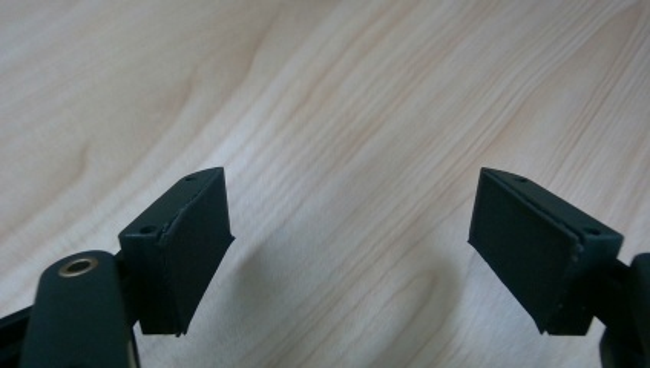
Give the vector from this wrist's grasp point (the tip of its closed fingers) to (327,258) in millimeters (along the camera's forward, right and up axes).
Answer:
(-1, -9, -18)

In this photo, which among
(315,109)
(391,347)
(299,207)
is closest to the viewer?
(391,347)

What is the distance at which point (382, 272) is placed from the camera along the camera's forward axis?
0.110m

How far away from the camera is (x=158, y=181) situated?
0.127 meters

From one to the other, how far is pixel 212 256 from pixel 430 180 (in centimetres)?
8.3

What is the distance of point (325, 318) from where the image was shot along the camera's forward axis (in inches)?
4.07

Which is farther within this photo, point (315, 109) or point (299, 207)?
point (315, 109)

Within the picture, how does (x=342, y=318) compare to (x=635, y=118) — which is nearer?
(x=342, y=318)

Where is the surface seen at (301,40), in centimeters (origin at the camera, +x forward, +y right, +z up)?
(16.3, -1.2, 7.1)

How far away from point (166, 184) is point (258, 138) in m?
0.039

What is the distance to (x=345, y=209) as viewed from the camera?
12.1cm

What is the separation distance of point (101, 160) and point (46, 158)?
0.074ft

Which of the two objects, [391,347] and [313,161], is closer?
[391,347]

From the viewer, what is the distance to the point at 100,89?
0.149 metres

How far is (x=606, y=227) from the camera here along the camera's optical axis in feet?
0.212

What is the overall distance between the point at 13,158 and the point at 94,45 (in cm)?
6.7

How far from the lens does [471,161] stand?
13.0 centimetres

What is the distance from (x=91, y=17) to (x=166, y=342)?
0.171 m

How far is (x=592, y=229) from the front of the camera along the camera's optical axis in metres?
0.064

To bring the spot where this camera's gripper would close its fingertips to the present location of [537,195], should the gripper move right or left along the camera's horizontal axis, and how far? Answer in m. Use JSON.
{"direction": "right", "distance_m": 0.040}

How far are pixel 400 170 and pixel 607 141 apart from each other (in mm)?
87

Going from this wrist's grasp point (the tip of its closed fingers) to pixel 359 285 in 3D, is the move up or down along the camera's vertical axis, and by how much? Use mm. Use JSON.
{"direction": "down", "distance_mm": 26}

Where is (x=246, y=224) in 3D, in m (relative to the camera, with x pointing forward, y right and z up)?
(0.118, -0.028, -0.014)

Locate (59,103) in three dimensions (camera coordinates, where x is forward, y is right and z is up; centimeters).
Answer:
(14.5, -11.7, 3.5)

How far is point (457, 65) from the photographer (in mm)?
155

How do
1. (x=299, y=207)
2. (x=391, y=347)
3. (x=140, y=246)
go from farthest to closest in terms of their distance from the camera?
(x=299, y=207) → (x=391, y=347) → (x=140, y=246)

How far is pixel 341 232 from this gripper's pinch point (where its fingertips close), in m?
0.011
